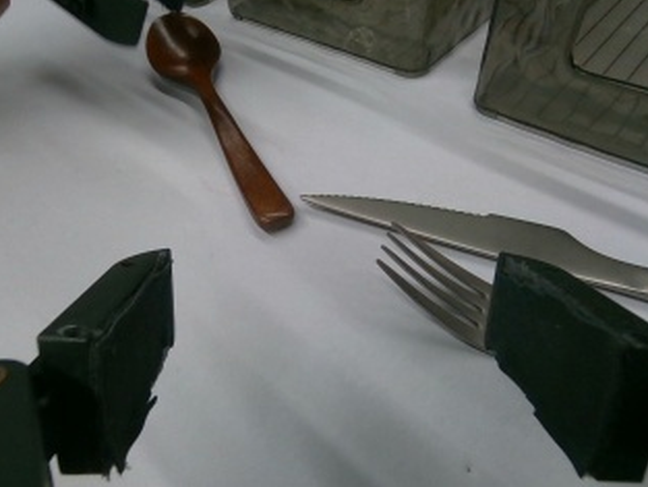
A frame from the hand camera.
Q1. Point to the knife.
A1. [487, 237]

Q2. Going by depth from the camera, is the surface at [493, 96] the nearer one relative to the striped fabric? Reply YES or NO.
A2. No striped fabric in view, so I can't say.

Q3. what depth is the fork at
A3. Depth: 15.4 centimeters.

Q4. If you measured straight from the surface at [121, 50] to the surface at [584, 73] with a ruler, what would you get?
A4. Around 26.2 centimeters.

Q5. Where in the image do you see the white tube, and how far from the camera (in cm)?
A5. I don't see a white tube.

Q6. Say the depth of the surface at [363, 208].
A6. Looks like 18.0 centimeters.

